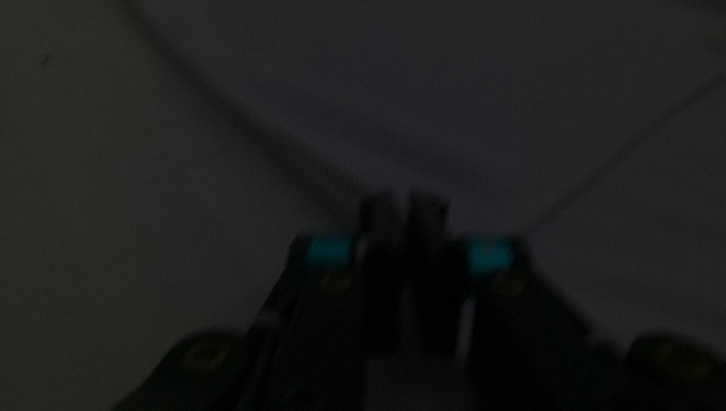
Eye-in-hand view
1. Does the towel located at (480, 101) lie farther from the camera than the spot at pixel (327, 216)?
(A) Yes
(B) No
(A)
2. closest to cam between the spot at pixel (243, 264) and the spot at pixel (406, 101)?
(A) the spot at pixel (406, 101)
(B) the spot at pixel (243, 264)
(B)
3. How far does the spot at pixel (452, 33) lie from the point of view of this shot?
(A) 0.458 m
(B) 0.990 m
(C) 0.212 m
(C)
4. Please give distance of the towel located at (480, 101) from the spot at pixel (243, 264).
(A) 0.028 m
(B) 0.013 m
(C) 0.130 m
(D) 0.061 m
(C)
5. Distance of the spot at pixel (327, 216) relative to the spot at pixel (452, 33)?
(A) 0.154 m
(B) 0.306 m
(A)
